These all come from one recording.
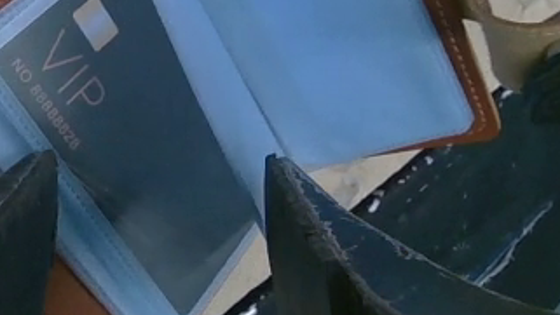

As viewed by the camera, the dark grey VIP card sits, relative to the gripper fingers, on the left.
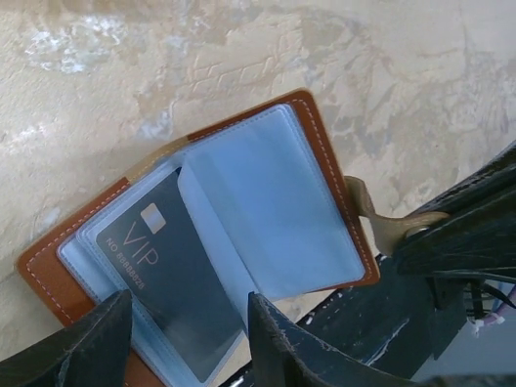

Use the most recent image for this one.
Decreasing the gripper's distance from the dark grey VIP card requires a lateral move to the left.
